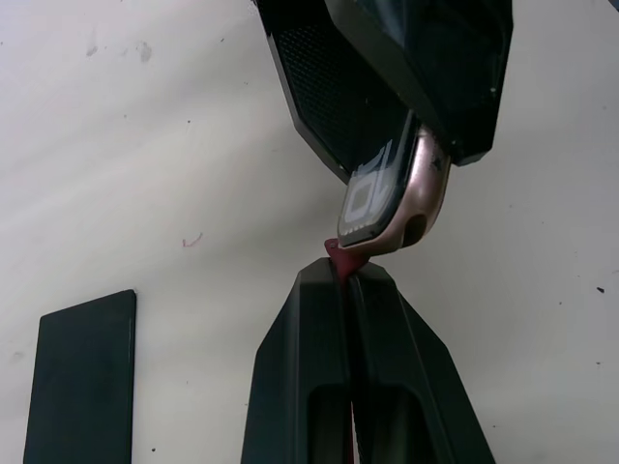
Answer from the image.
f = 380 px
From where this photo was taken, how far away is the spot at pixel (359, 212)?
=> Around 3.0 inches.
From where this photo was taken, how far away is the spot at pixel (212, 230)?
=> Around 7.1 inches.
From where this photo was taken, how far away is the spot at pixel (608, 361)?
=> Around 4.2 inches.
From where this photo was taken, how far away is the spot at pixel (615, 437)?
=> Around 3.9 inches.
